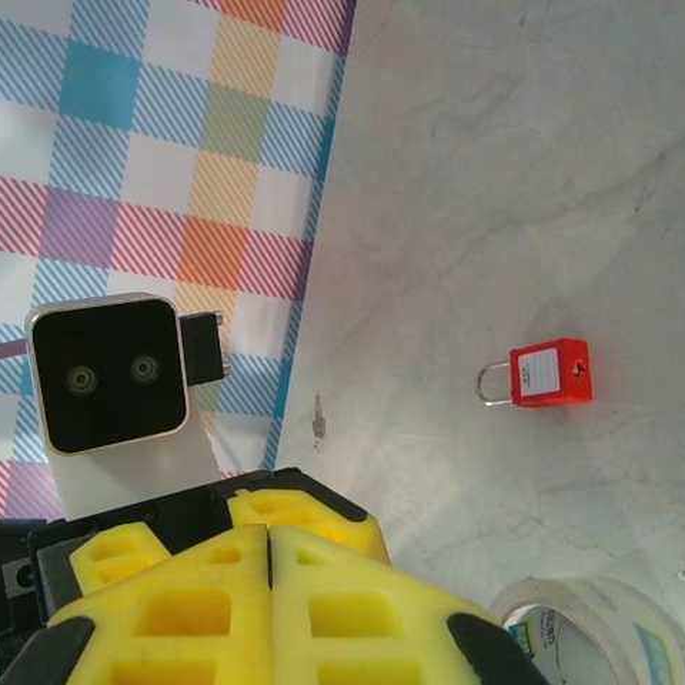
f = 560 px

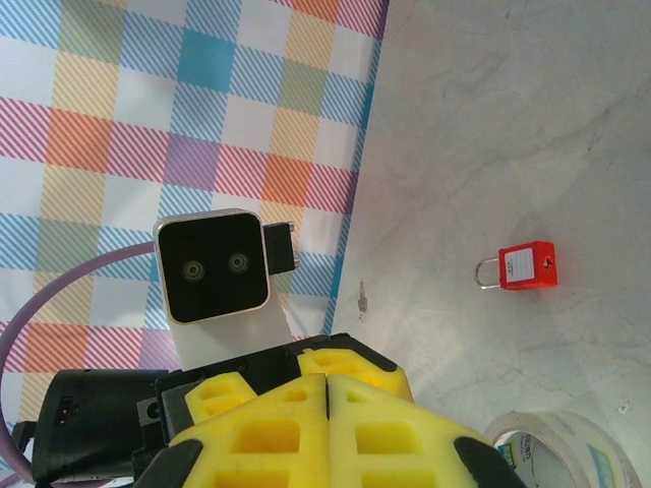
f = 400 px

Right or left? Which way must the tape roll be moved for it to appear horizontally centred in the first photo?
left
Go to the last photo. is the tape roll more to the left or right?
right
